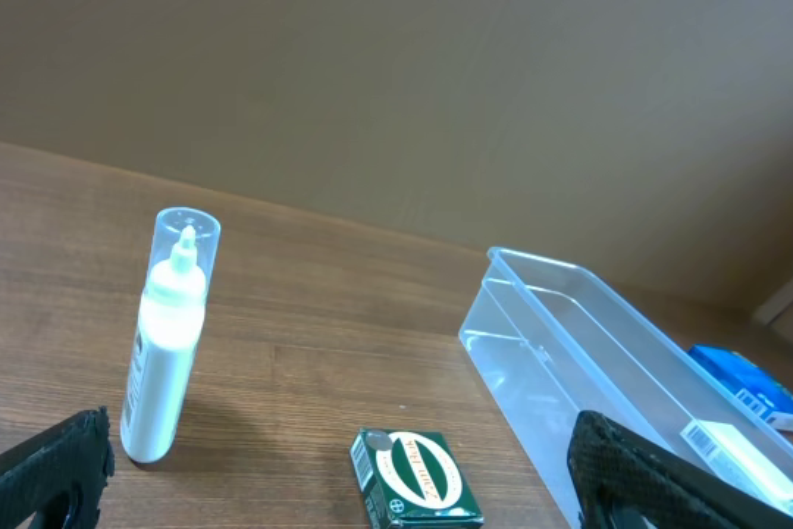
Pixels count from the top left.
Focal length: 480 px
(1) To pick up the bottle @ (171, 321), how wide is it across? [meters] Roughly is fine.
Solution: 0.03m
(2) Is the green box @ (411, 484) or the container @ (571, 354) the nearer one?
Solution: The green box
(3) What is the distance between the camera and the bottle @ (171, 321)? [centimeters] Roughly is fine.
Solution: 22cm
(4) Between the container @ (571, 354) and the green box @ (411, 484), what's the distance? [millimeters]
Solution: 155mm
